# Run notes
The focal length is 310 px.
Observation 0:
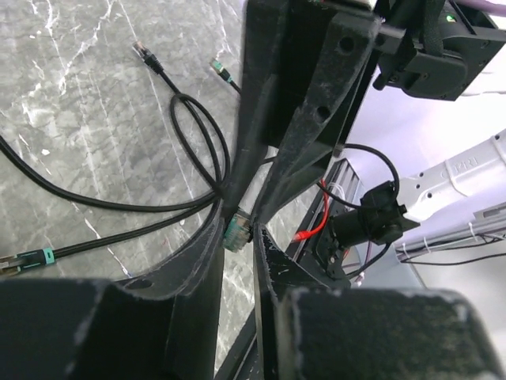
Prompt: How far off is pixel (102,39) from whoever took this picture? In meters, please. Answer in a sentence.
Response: The estimated depth of pixel (102,39) from the camera is 0.352m.

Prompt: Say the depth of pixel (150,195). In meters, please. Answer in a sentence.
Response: The distance from the camera to pixel (150,195) is 0.320m.

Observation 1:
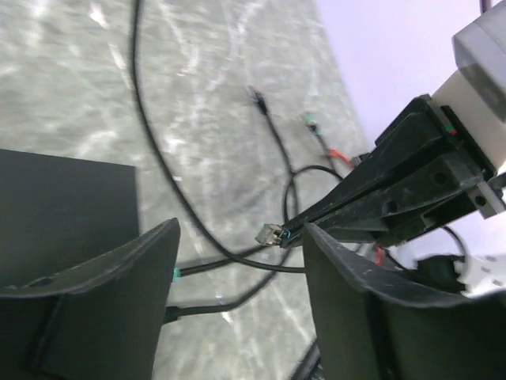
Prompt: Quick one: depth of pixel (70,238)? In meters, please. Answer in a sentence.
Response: Seen from the camera, pixel (70,238) lies at a depth of 0.194m.

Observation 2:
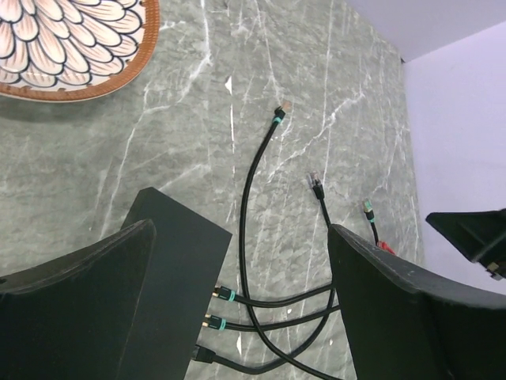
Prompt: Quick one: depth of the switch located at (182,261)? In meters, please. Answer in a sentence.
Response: The switch located at (182,261) is at a depth of 0.277m.

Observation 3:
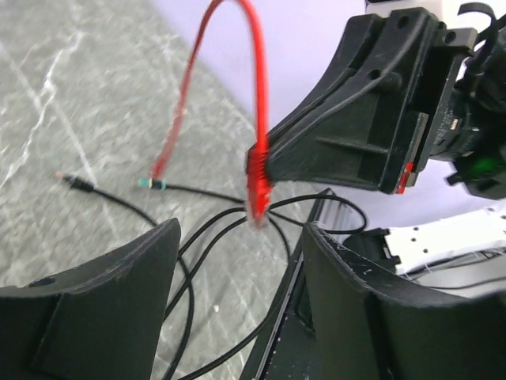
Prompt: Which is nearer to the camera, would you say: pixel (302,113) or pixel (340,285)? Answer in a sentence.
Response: Of pixel (340,285) and pixel (302,113), the one nearer the lens is pixel (340,285).

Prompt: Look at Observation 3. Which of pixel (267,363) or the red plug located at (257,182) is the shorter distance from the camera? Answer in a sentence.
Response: Looking at pixel (267,363) and the red plug located at (257,182), what sits nearer the lens is the red plug located at (257,182).

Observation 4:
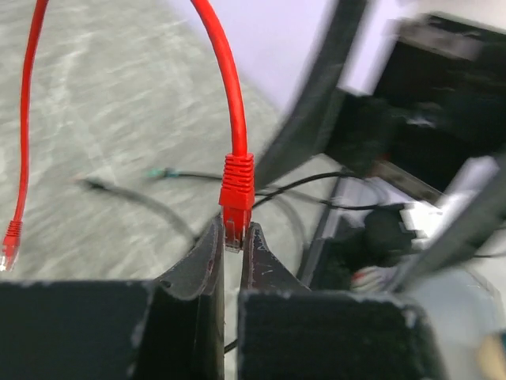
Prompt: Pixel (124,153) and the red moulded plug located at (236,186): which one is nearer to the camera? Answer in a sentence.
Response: Of pixel (124,153) and the red moulded plug located at (236,186), the shallower in depth is the red moulded plug located at (236,186).

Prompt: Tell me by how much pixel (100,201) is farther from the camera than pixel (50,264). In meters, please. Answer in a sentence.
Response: Subtracting the depth of pixel (50,264) from that of pixel (100,201) gives 0.060m.

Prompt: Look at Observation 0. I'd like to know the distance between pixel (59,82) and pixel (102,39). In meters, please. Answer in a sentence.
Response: The vector from pixel (59,82) to pixel (102,39) has a length of 0.094m.

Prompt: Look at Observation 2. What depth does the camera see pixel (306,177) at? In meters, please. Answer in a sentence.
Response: Seen from the camera, pixel (306,177) lies at a depth of 0.463m.

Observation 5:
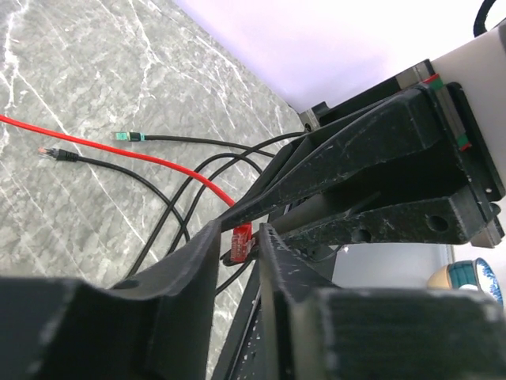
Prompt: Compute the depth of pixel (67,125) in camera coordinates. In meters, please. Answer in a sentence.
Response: Pixel (67,125) has a depth from the camera of 0.400m.

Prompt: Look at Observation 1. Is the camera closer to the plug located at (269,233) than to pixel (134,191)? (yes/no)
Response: Yes

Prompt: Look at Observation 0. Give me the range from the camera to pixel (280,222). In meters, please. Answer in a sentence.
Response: Pixel (280,222) is at a depth of 0.478m.

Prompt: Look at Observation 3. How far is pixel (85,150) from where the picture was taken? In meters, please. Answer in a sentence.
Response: Looking through the camera, pixel (85,150) is about 0.389m away.

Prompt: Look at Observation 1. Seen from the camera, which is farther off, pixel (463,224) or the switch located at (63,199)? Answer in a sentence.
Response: Between pixel (463,224) and the switch located at (63,199), the more distant from the lens is pixel (463,224).

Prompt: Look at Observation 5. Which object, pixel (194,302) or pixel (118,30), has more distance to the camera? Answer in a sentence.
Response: Between pixel (194,302) and pixel (118,30), the greater distance from the camera belongs to pixel (118,30).

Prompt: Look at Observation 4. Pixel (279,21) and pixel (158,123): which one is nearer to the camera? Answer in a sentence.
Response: Of pixel (279,21) and pixel (158,123), the lower depth value goes to pixel (158,123).

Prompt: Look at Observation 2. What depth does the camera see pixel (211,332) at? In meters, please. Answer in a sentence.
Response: Pixel (211,332) sits 0.317m from the camera.

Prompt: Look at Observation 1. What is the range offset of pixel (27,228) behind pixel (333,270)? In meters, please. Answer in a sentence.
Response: Relative to the camera, pixel (27,228) is deeper than pixel (333,270) by 0.084m.

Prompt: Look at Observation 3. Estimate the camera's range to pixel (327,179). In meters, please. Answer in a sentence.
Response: Measured from the camera, pixel (327,179) is 0.173m away.

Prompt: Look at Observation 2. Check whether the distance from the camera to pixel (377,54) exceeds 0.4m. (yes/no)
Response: Yes

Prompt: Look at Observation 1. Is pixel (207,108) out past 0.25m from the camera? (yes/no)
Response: Yes

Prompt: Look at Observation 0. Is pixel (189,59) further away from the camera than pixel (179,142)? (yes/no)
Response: Yes

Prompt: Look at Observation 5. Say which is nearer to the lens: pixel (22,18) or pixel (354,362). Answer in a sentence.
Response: Between pixel (22,18) and pixel (354,362), the lens is nearest to pixel (354,362).

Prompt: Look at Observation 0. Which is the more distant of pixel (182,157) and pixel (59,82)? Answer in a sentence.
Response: Between pixel (182,157) and pixel (59,82), the greater distance from the camera belongs to pixel (182,157).

